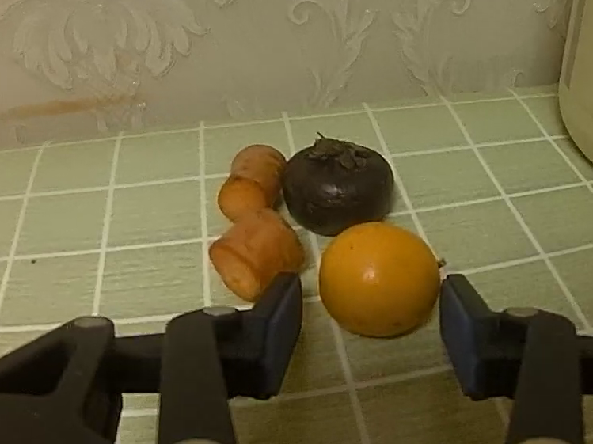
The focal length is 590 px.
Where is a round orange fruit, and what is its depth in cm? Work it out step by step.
Pixel: (380, 275)
Edge pixels: (379, 222), (379, 336)
Span in the image = 336 − 222 = 114 px
True span ≈ 3.1 cm
Distance from the camera = focal length × true span / span in the image = 590 × 3.1 / 114 = 16.0 cm
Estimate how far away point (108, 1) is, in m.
0.239
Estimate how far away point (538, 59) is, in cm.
31.1
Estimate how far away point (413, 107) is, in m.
0.275
